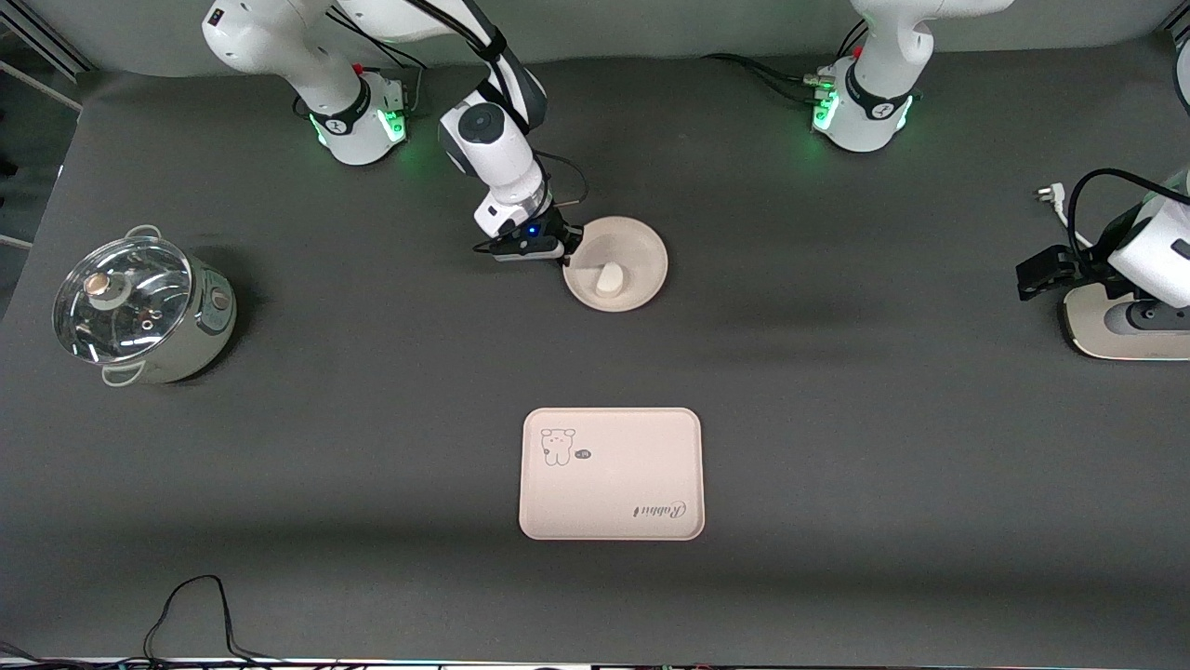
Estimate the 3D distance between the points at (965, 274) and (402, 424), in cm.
106.2
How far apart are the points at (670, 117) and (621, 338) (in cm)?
49.6
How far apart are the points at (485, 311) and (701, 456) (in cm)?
47.4
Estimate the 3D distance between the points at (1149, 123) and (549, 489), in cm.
138.5
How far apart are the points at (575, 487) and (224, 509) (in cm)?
60.0
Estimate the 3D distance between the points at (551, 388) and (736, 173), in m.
0.57
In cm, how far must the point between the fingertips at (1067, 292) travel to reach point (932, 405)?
40.7
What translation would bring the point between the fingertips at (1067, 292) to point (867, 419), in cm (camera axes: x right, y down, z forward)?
-5.9, 19.1, 36.3
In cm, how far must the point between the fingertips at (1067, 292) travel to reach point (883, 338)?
41.7
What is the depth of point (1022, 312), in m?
1.09
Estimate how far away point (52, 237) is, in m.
1.25
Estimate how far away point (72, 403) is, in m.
1.12
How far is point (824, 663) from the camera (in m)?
0.91
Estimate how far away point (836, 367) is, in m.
1.07
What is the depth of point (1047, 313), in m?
1.09
